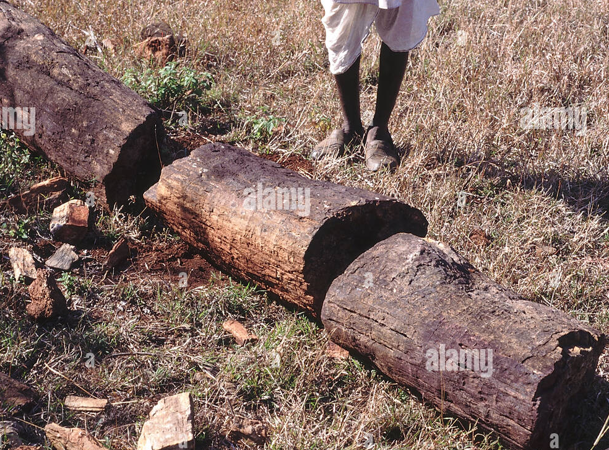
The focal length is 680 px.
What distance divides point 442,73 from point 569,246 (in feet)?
5.62

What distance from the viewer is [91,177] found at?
357 cm

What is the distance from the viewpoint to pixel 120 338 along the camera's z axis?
296 cm

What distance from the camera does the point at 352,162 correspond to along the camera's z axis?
13.4 feet

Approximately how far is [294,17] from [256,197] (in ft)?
9.62

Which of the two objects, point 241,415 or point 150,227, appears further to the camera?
point 150,227

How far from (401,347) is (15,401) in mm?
1483

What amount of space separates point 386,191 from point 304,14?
2.41 metres

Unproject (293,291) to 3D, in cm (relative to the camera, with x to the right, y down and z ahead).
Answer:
(-5, 29, 300)

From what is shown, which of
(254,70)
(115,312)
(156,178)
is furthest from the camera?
(254,70)

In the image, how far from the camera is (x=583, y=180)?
404cm

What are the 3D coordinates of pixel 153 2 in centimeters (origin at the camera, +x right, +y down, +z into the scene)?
(-124, -184, 558)

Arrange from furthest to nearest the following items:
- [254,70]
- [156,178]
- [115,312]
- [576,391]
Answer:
[254,70] → [156,178] → [115,312] → [576,391]

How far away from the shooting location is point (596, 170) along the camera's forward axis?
4080 millimetres

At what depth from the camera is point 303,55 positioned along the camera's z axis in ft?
16.7

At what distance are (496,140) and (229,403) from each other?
2500mm

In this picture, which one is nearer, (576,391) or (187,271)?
(576,391)

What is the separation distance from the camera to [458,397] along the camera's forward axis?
2516 millimetres

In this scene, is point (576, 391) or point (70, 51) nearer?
point (576, 391)

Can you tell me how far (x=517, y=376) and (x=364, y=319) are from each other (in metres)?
0.63

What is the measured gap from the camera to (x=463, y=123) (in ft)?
14.5

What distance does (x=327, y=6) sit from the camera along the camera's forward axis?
11.9 ft

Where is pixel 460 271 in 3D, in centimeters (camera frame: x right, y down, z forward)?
(62, 19, 274)
